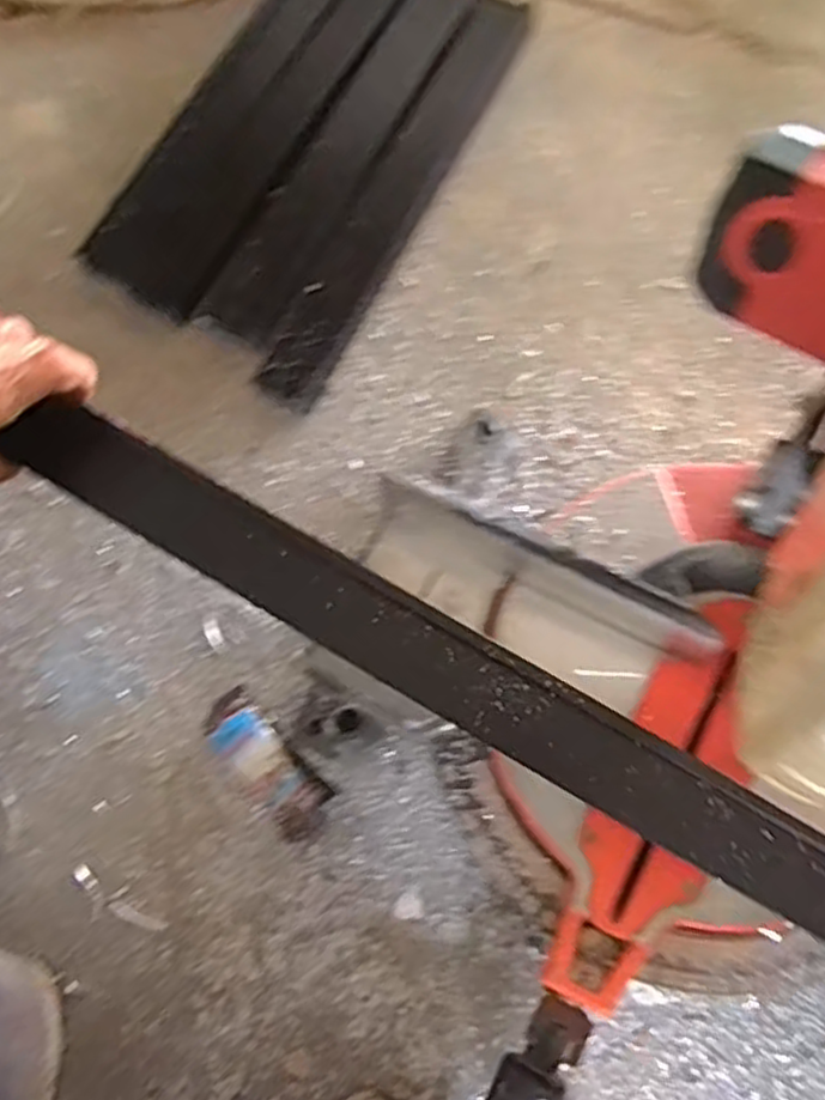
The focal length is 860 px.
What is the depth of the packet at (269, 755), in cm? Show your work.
Edge pixels: (212, 707), (319, 827)
True span ≈ 10.3 cm
Span in pixels = √((319 − 212)² + (827 − 707)²) = 161 px
Distance from the camera = focal length × true span / span in pixels = 860 × 10.3 / 161 = 55.0 cm
